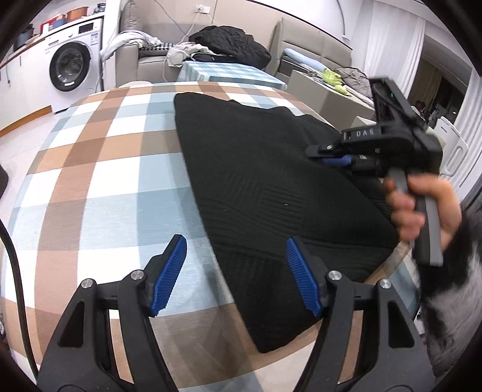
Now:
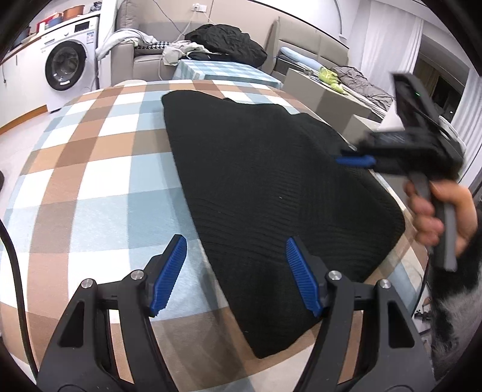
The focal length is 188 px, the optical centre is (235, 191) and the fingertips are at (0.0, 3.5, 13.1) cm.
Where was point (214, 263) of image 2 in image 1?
[220, 261]
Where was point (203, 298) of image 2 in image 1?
[209, 294]
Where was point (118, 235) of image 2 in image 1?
[127, 233]
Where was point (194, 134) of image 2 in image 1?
[203, 136]
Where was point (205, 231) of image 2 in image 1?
[211, 229]
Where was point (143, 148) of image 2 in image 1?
[152, 148]
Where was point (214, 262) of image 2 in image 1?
[220, 260]
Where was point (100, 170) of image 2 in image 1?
[109, 170]
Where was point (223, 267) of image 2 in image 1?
[227, 265]
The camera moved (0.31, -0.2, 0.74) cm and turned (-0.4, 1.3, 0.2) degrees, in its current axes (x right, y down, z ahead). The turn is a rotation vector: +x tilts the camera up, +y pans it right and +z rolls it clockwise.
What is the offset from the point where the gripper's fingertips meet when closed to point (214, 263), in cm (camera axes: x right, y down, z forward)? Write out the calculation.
In image 1: (220, 261)
Lens distortion: small
Corrected for the turn = (220, 261) rotated by (0.4, -1.3, -0.2) degrees = (216, 260)
Disparity in y = 260 − 263 = -3 px, too small to triangulate
Depth ≈ 15.3 cm
Right of the camera ≈ -1.8 cm
Down from the camera ≈ 6.2 cm
Offset = (right, down, depth) − fingertips = (-1.8, 6.2, 15.3) − (0.0, 3.5, 13.1) = (-1.8, 2.7, 2.2) cm
Between the fingers? no
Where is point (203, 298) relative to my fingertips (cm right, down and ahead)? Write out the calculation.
In image 1: (209, 294)
Lens distortion: too large to triangulate
Depth ≈ 14.4 cm
Right of the camera ≈ -2.9 cm
Down from the camera ≈ 9.4 cm
Offset = (right, down, depth) − fingertips = (-2.9, 9.4, 14.4) − (0.0, 3.5, 13.1) = (-2.9, 5.9, 1.3) cm
Between the fingers? no
